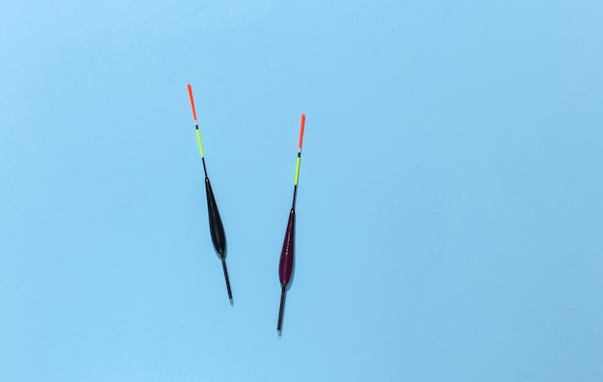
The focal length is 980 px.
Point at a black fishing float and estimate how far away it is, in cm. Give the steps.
Location: (212, 209)
Edge pixels: (189, 84), (231, 303)
Size in pixels = sqrt((231 - 189)^2 + (303 - 84)^2) = 223 px
True size ≈ 18.0 cm
Distance = focal length * true size / size in pixels = 980 * 18.0 / 223 = 79.1 cm
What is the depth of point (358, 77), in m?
0.803
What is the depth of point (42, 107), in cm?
79.6
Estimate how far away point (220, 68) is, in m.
0.799
